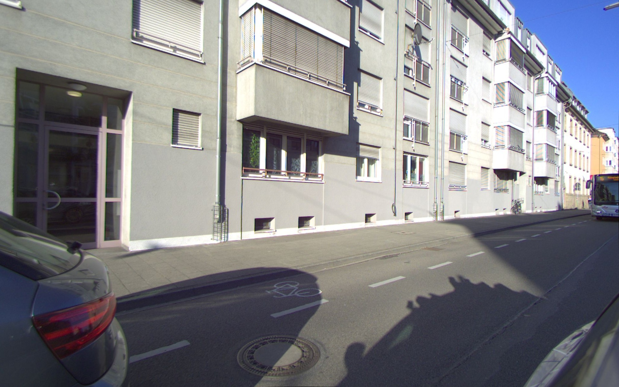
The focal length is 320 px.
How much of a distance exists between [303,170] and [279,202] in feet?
4.68

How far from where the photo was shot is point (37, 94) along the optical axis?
767 centimetres

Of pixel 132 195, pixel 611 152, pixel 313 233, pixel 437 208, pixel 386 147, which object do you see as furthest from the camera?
pixel 611 152

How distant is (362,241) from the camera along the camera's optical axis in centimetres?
884

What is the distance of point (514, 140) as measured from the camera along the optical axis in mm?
20998

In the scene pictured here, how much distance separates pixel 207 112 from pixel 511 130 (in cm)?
2022

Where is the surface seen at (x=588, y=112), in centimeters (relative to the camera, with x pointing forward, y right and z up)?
(4729, 4189, 1107)

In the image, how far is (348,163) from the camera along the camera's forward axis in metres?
11.5

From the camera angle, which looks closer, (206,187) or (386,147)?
(206,187)

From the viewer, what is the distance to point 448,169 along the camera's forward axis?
16669 millimetres

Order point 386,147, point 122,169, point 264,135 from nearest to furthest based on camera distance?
1. point 122,169
2. point 264,135
3. point 386,147

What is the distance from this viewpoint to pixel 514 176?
23.6m

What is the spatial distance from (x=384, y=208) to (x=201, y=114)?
316 inches

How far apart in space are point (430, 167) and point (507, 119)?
9.17 metres

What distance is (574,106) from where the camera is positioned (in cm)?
3663

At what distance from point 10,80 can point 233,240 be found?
5.28 m

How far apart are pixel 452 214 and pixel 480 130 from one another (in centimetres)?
602

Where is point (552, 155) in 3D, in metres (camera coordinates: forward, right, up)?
(27.50, 21.23, 2.79)

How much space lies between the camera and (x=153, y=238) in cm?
719

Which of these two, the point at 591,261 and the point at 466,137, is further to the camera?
the point at 466,137

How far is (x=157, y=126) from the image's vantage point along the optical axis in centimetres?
723

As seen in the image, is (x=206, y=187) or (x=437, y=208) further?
(x=437, y=208)

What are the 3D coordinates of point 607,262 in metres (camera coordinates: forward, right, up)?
(6.93, 6.54, -1.51)
